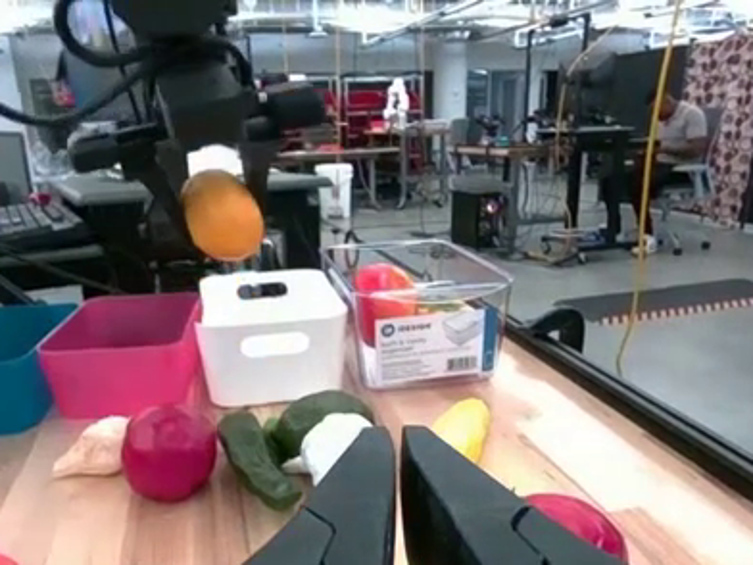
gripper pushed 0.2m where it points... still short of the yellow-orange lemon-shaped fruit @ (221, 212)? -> Yes.
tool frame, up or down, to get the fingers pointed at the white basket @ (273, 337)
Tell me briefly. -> Move down.
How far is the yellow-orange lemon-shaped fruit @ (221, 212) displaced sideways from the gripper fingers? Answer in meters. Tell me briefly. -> It comes to 0.095m to the left.
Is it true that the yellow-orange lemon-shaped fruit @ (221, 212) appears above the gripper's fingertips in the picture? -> Yes.
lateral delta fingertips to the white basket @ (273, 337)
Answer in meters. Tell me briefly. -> About 0.066m to the left.
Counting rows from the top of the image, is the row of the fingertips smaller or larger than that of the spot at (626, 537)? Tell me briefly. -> The row number is smaller for the fingertips.
